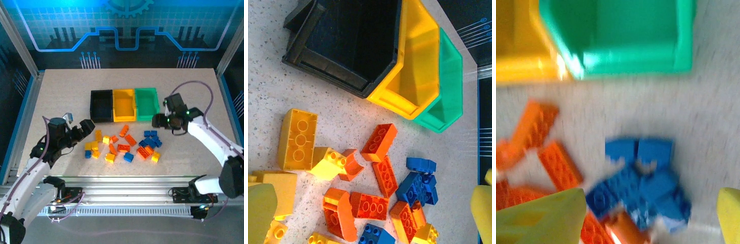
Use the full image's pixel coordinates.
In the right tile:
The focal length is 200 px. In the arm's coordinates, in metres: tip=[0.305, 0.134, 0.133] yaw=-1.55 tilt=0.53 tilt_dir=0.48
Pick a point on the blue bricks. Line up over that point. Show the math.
Blue bricks: pixel (639, 185)
Going straight down, the gripper lands at: (678, 157)
Offset right in the image ~ -0.038 m
Offset up in the image ~ -0.026 m
Image right, in the arm's axes = (cos(yaw), sin(yaw)) = (cos(-1.55), sin(-1.55)) = (0.021, -1.000)
Image up, in the arm's axes = (-sin(yaw), cos(yaw)) = (1.000, 0.021)
Move = offset right * image right + offset up * image up = -0.038 * (0.021, -1.000) + (-0.026) * (1.000, 0.021) = (-0.027, 0.037) m
Goal = tip + move = (0.305, 0.134) + (-0.027, 0.037) = (0.278, 0.171) m
Distance to move = sqrt((-0.027)**2 + 0.037**2) = 0.046 m
Lined up before moving (within 0.02 m)? 0.046 >= 0.02, so no
